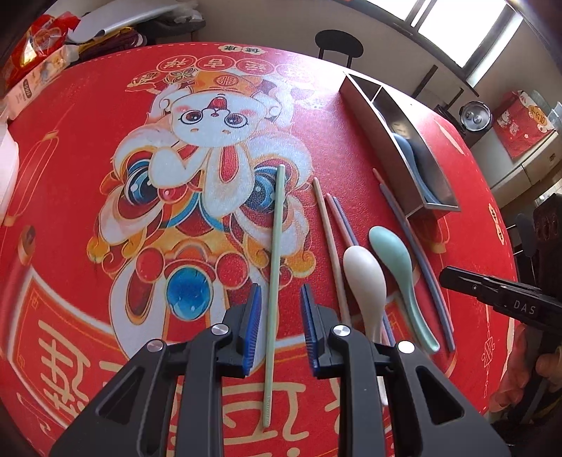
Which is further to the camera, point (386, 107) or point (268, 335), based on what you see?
point (386, 107)

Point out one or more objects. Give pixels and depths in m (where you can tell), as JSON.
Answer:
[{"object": "pale green chopstick", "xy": [275, 267], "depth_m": 0.164}, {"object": "white spoon", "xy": [365, 277], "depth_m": 0.159}, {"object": "counter", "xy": [87, 116]}]

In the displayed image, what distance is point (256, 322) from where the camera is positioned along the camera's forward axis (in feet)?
0.31

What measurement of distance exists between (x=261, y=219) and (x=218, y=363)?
0.13 m

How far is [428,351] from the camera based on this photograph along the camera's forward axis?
0.16 meters

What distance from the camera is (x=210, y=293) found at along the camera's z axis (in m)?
0.15

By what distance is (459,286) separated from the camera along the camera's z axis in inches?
5.34

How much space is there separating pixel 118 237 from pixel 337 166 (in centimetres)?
23.0

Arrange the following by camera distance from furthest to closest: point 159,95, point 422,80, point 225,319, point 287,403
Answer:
point 422,80
point 159,95
point 287,403
point 225,319

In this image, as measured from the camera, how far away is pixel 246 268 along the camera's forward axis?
0.16 meters

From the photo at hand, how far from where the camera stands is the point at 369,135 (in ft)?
0.88

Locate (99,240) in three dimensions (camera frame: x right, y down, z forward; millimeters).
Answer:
(-151, 5, 136)

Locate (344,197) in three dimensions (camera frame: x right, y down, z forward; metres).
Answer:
(0.066, -0.037, 0.212)

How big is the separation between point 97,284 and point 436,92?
1.83m

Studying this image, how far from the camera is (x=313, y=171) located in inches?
8.51

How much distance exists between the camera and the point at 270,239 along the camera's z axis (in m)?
0.17

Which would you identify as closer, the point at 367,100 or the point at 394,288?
the point at 394,288
